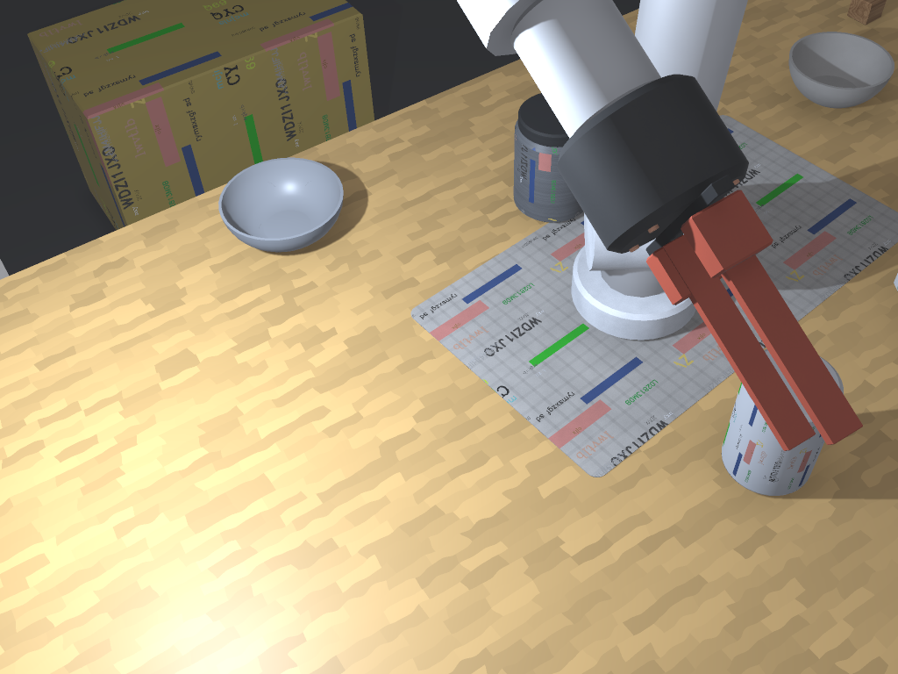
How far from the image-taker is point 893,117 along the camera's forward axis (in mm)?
1141

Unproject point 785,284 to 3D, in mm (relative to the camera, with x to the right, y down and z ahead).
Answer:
(329, -51, 975)

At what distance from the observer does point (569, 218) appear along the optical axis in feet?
3.405

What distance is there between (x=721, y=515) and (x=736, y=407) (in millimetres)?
91

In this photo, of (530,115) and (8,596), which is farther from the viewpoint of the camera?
(530,115)

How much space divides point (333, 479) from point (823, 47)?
0.790 metres

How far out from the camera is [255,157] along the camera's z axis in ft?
7.428

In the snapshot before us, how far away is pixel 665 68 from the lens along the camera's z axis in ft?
2.286

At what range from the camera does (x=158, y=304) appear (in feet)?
3.245

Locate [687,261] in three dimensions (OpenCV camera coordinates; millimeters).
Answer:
(112, -35, 470)

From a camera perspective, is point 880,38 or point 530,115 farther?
point 880,38

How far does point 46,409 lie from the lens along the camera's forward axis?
907mm

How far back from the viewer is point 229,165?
2236mm

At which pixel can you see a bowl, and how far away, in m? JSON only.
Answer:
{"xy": [281, 204], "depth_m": 1.073}

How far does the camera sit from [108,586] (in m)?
0.788

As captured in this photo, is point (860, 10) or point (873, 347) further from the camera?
point (860, 10)

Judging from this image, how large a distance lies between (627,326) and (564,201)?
0.552 ft

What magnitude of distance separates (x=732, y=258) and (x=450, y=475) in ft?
1.552
